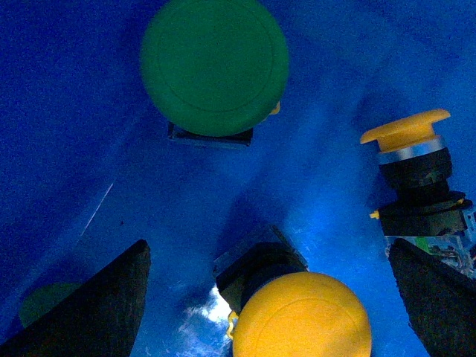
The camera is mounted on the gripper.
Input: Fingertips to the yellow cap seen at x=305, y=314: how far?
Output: Roughly 3 centimetres.
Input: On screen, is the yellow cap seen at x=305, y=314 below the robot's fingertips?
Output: Yes.
